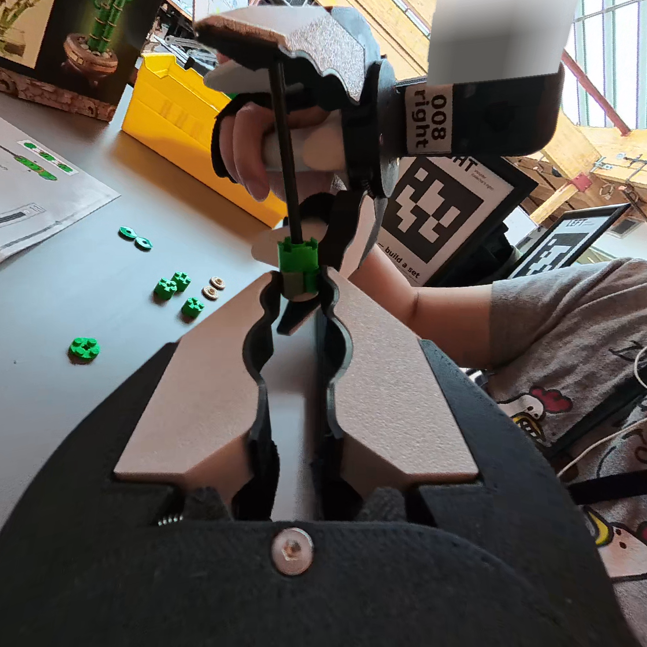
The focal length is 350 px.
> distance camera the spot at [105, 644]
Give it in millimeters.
43 mm
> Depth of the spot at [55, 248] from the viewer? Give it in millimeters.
249 mm
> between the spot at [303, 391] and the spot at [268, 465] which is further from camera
the spot at [303, 391]
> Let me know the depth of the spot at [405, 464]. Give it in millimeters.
68 mm
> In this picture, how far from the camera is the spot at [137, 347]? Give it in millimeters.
239 mm
